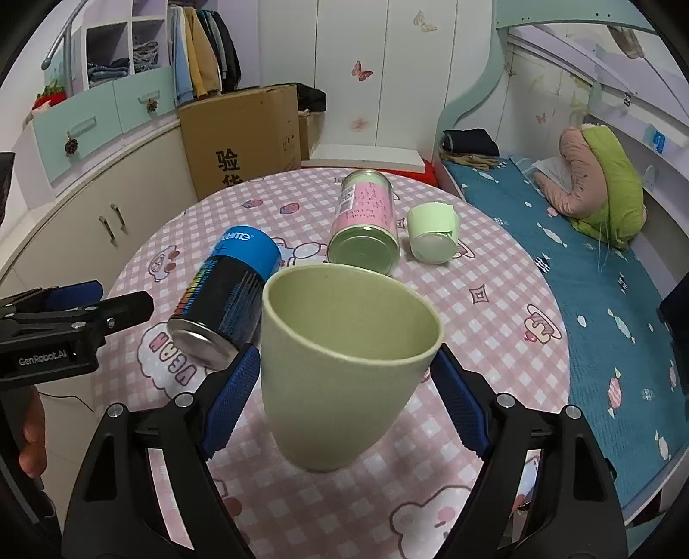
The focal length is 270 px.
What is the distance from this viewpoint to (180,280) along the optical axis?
0.263 metres

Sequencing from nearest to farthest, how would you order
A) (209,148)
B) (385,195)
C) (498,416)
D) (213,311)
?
(498,416)
(213,311)
(385,195)
(209,148)

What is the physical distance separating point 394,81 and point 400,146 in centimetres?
43.4

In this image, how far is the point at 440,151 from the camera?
4.484ft

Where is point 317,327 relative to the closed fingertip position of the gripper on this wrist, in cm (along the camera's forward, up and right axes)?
(1.6, 0.8, -1.6)

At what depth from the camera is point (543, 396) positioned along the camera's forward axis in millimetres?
166

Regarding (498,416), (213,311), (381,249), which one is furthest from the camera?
(381,249)

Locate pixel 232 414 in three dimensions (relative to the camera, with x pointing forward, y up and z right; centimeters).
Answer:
(7.8, -4.9, -4.0)

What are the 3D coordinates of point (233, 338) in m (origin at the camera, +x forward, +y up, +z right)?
(0.164, -0.041, -0.075)

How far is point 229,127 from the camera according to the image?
0.832m

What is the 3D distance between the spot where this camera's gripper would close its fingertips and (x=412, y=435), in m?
0.094

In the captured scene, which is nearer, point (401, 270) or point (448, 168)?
point (401, 270)

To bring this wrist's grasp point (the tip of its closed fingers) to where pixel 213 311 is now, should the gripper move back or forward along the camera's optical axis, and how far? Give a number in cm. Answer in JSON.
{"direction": "forward", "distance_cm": 3.1}

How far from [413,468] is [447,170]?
56.61 inches

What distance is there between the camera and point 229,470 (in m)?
0.134

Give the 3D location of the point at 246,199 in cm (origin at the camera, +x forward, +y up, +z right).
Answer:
(39.0, 12.4, -15.7)

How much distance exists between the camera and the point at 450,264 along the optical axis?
0.287 meters

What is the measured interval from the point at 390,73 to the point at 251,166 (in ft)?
3.275

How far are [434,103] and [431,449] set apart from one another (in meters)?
1.699

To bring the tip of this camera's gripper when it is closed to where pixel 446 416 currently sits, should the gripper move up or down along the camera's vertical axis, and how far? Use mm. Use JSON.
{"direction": "down", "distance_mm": 68}

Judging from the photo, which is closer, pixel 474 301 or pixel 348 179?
pixel 474 301

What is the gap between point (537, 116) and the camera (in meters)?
1.152

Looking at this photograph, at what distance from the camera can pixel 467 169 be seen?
1236mm

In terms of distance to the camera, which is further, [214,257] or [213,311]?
[214,257]

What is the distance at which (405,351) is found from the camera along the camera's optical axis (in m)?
0.133

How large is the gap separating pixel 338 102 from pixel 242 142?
79.2 cm

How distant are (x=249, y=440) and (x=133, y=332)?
17.4 centimetres
